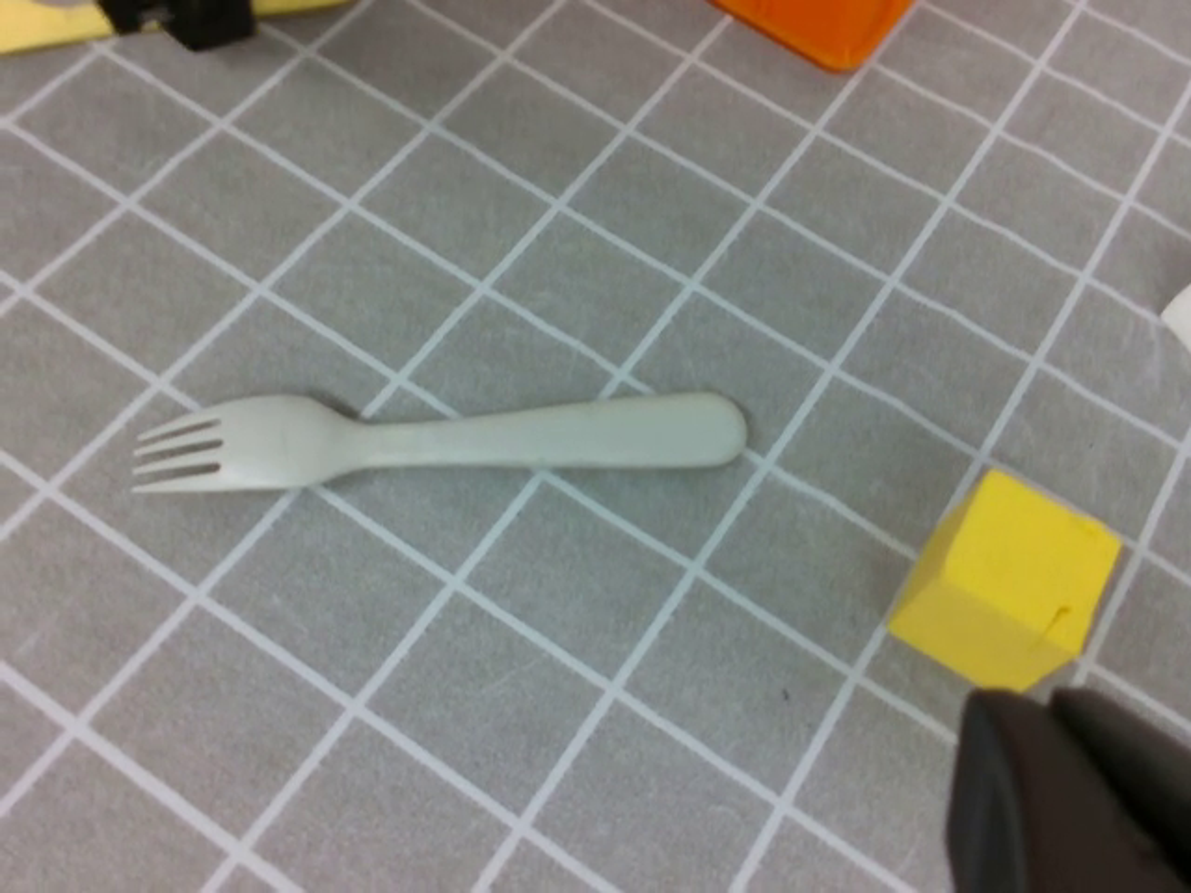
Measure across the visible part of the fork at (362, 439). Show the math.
Real span ≈ 15.5 cm
Edges: (139, 447), (745, 428)
Apparent span = √((745 - 139)² + (447 - 428)²) = 606 px
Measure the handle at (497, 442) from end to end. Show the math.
Real span ≈ 10.1 cm
Edges: (362, 451), (744, 427)
Apparent span = √((744 - 362)² + (451 - 427)²) = 383 px
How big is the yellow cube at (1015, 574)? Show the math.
Real span ≈ 4.9 cm
Edges: (963, 675), (1054, 500)
Apparent span = √((1054 - 963)² + (675 - 500)²) = 197 px
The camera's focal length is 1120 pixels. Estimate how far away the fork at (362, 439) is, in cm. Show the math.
Depth = focal length × real span / apparent span = 1120 × 15.5 / 606 = 28.6 cm
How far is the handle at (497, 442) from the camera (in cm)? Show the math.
Depth = focal length × real span / apparent span = 1120 × 10.1 / 383 = 29.5 cm
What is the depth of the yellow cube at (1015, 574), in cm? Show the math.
Depth = focal length × real span / apparent span = 1120 × 4.9 / 197 = 27.9 cm
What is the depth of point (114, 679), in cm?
26.0
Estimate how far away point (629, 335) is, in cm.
31.8
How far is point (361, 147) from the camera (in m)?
0.336
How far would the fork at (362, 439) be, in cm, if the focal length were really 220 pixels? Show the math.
Depth = focal length × real span / apparent span = 220 × 15.5 / 606 = 5.6 cm
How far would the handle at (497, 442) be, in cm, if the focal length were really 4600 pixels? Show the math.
Depth = focal length × real span / apparent span = 4600 × 10.1 / 383 = 121.3 cm
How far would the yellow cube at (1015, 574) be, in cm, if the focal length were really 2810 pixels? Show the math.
Depth = focal length × real span / apparent span = 2810 × 4.9 / 197 = 69.9 cm
